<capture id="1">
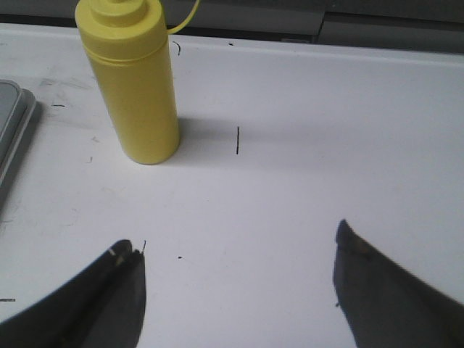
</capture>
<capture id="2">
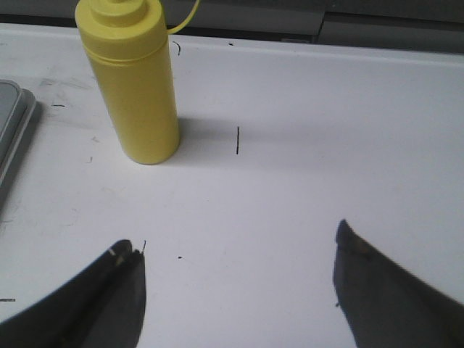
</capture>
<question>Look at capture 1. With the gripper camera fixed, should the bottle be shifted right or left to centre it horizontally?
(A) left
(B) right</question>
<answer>B</answer>
